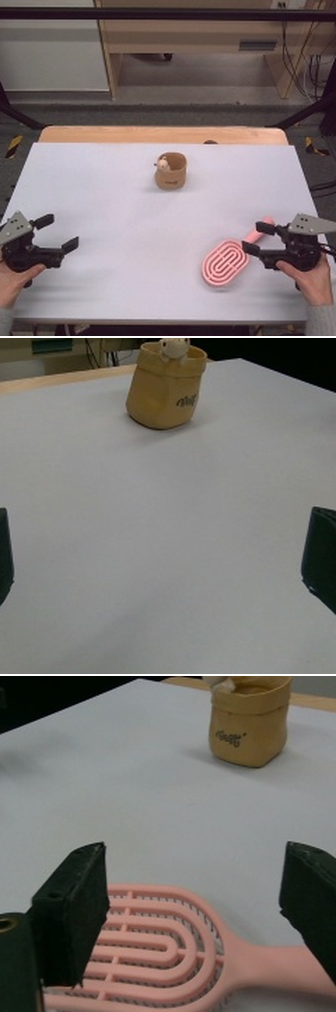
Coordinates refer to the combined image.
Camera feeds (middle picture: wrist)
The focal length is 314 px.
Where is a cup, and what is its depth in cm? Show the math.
Position in the image: (165, 388)
Edges: (135, 370), (199, 387)
Span in the image = sqrt((199 - 135)^2 + (387 - 370)^2) = 66 px
Actual span ≈ 7.3 cm
Distance = focal length * actual span / span in the image = 314 * 7.3 / 66 = 34.7 cm
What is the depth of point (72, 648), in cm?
15.7
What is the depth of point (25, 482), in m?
0.26
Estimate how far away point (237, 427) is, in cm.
38.6
